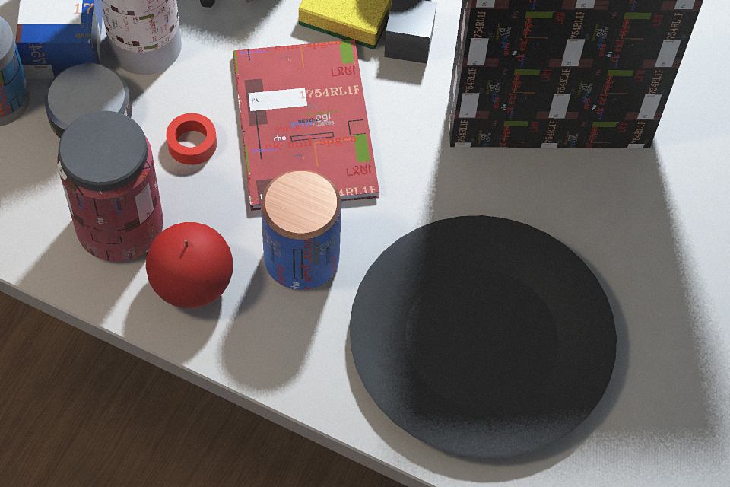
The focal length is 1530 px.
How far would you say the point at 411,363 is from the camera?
144.8cm

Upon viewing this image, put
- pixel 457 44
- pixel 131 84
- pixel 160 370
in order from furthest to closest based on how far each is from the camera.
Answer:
pixel 160 370
pixel 131 84
pixel 457 44

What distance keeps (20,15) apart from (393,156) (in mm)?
404

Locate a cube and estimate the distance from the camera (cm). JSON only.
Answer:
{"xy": [410, 30], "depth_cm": 158.3}

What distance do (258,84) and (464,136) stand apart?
22.0cm

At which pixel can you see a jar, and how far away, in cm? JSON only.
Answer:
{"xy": [110, 185], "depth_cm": 137.1}

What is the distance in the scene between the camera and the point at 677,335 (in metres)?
1.475

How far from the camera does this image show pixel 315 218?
4.589ft

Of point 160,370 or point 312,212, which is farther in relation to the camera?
point 160,370

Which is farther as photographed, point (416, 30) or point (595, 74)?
point (416, 30)

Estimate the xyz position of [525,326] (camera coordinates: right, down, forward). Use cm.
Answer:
(15.4, 8.0, 147.0)

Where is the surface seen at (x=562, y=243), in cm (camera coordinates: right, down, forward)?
(19.3, 0.0, 150.1)

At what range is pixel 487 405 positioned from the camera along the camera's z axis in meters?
1.430

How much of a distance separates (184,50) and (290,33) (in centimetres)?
11.4

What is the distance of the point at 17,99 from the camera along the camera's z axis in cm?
154.8

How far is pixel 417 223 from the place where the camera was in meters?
1.526

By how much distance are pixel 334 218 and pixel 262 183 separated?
0.501ft

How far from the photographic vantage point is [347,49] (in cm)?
161.1

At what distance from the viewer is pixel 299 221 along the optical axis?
54.99 inches
